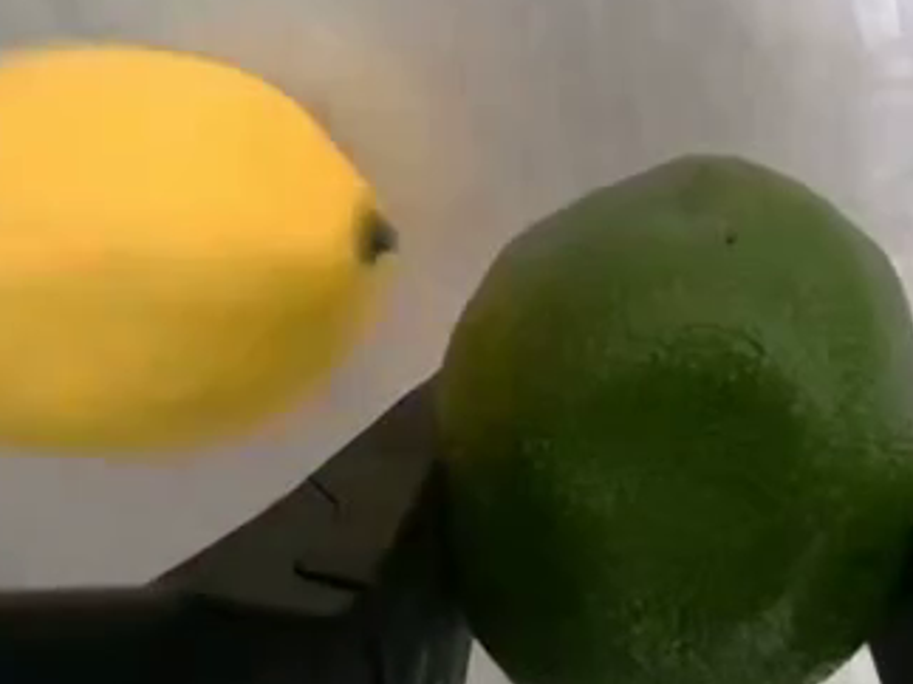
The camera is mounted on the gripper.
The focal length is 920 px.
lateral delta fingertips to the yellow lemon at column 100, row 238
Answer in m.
left 0.060
